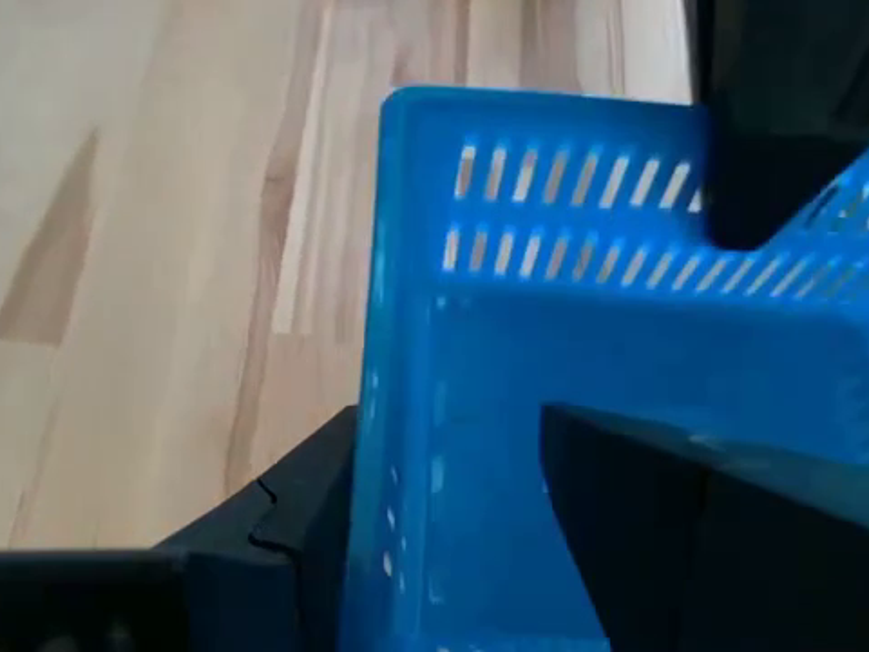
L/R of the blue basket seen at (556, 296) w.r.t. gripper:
right
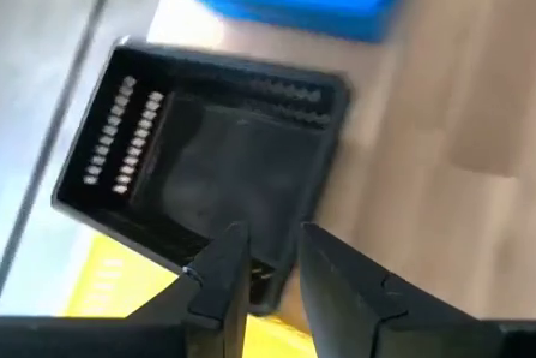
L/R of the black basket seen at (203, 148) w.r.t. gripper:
left
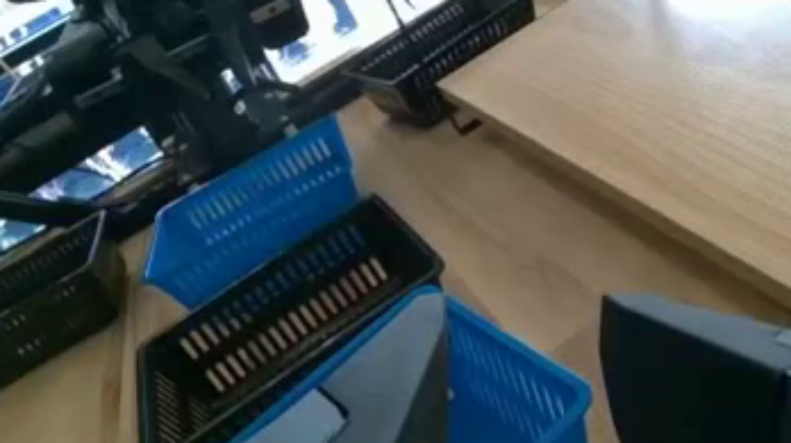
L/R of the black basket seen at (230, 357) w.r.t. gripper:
left
